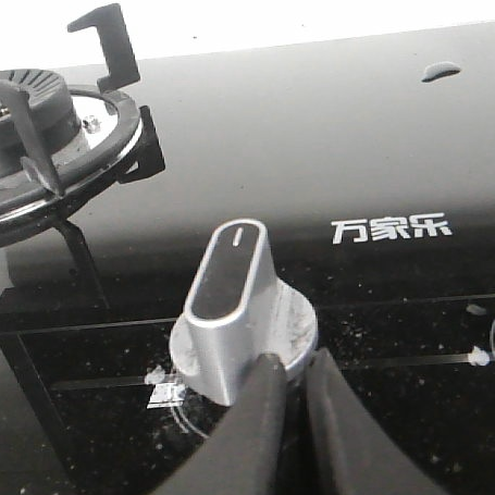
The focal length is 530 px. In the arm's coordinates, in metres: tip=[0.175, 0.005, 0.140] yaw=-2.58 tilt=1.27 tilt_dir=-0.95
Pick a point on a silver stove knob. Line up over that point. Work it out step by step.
Silver stove knob: pixel (232, 310)
Where the gripper would land: (310, 471)
Offset right in the picture ≈ -0.013 m
Offset up in the picture ≈ 0.019 m
Picture right, in the arm's axes = (cos(yaw), sin(yaw)) = (cos(-2.58), sin(-2.58)) = (-0.846, -0.533)
Picture up, in the arm's axes = (-sin(yaw), cos(yaw)) = (0.533, -0.846)
Move = offset right × picture right + offset up × picture up = -0.013 × (-0.846, -0.533) + 0.019 × (0.533, -0.846) = (0.021, -0.009) m
Goal = tip + move = (0.175, 0.005) + (0.021, -0.009) = (0.196, -0.004) m
Length of the move = √(0.021² + (-0.009)²) = 0.023 m
Lined up to begin with (within 0.02 m)? 0.023 ≥ 0.02, so no
